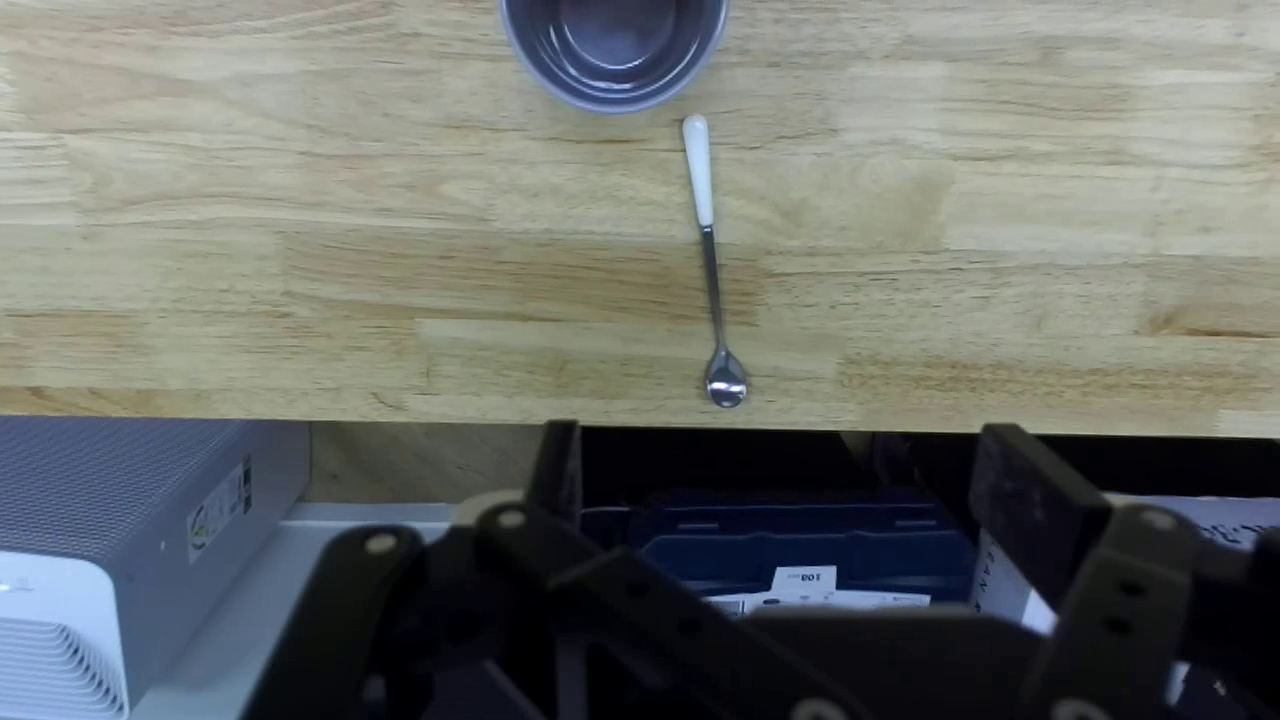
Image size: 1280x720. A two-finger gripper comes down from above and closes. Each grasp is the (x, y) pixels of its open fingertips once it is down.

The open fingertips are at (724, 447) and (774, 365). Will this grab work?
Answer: No

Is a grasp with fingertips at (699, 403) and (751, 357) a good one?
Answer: Yes

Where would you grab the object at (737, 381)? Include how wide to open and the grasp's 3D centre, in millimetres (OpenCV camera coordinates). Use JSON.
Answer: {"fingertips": [[697, 363], [750, 399]], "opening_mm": 43, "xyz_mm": [50, 11, 460]}

